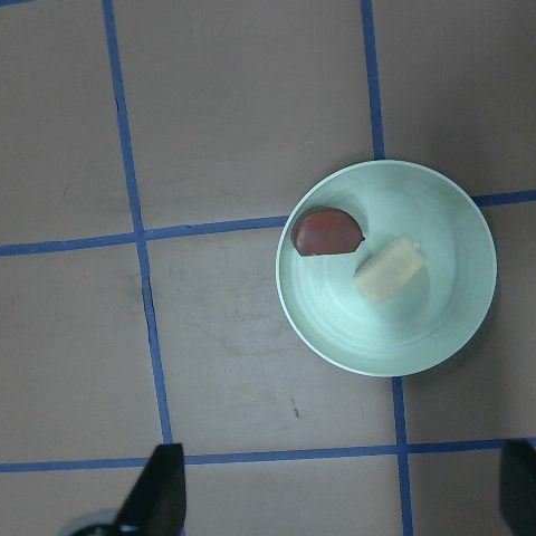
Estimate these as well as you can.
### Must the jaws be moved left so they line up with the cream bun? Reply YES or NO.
NO

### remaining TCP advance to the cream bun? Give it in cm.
32.2 cm

